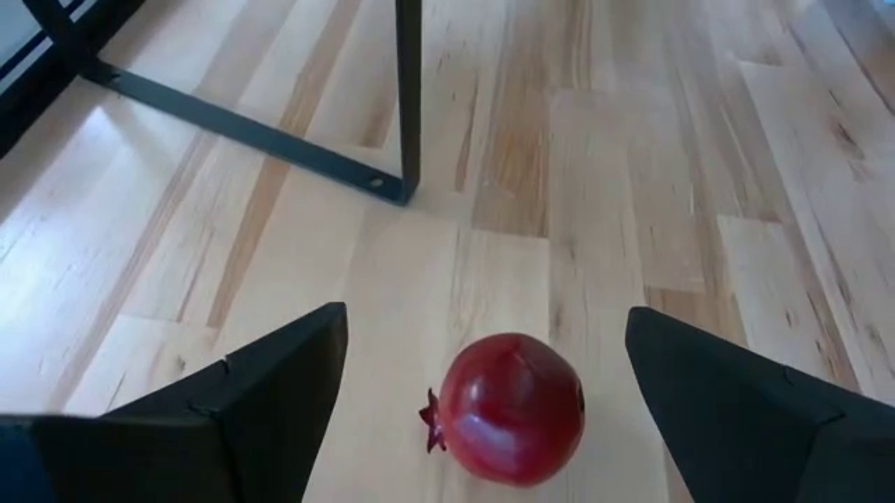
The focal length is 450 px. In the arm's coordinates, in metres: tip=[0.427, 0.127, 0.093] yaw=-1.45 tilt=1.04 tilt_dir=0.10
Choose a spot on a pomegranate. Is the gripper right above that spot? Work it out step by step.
Pomegranate: at (511, 408)
Where the gripper would land: (480, 392)
Offset right in the image ≈ 0.008 m
Offset up in the image ≈ -0.005 m
Image right, in the arm's axes = (cos(yaw), sin(yaw)) = (cos(-1.45), sin(-1.45)) = (0.121, -0.993)
Image up, in the arm's axes = (-sin(yaw), cos(yaw)) = (0.993, 0.121)
Move = offset right × image right + offset up × image up = 0.008 × (0.121, -0.993) + (-0.005) × (0.993, 0.121) = (-0.004, -0.009) m
New position = tip + move = (0.427, 0.127) + (-0.004, -0.009) = (0.423, 0.118) m
Length of the move = √((-0.004)² + (-0.009)²) = 0.010 m
Lined up (within 0.02 m)? 0.010 < 0.02, so yes
